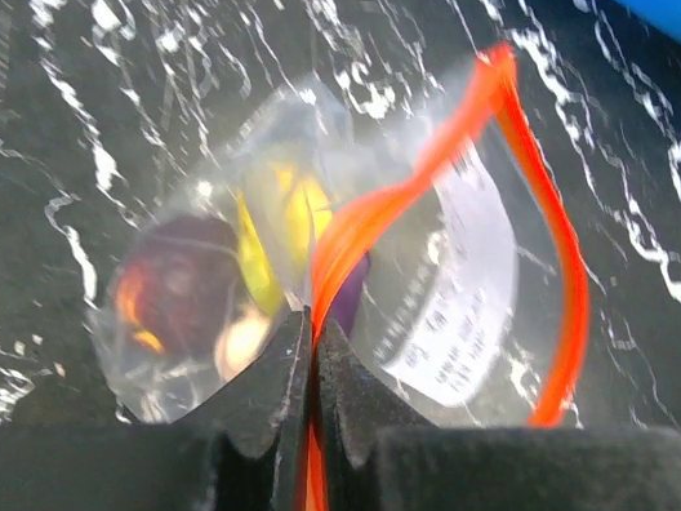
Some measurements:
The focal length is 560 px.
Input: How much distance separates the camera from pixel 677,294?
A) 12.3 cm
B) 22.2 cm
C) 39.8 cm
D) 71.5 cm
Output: C) 39.8 cm
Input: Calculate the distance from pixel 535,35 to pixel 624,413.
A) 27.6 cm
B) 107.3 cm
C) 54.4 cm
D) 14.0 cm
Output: A) 27.6 cm
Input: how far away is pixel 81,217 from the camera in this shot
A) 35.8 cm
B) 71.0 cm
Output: A) 35.8 cm
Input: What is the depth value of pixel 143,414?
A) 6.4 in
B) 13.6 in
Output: B) 13.6 in
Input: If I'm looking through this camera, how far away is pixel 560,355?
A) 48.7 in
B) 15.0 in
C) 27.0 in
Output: B) 15.0 in
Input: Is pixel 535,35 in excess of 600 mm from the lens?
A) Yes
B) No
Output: B) No
